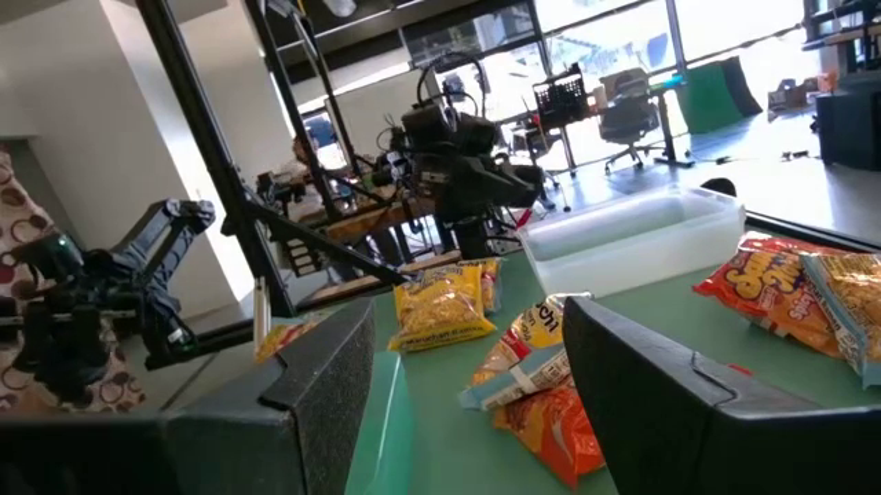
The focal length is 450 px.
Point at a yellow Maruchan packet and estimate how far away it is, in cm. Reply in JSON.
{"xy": [438, 301], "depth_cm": 54.4}
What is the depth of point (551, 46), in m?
3.94
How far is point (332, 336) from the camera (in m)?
0.08
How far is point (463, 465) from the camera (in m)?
0.35
